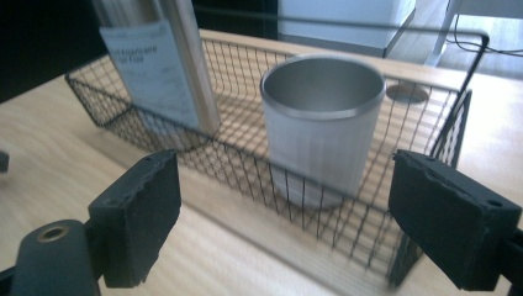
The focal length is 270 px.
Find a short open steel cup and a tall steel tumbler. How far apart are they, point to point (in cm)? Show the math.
Short open steel cup: pixel (321, 121), depth ≈ 16.8 cm
Tall steel tumbler: pixel (157, 61), depth ≈ 23.2 cm
Gap across the image ≈ 14.1 cm
Depth gap = 23.2 − 16.8 = 6.4 cm
Distance = √(gap across the image² + depth gap²) = √(14.1² + 6.4²) = 15.5 cm
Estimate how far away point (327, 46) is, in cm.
186.3
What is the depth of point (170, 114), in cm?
26.7
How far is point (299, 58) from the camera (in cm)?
22.3
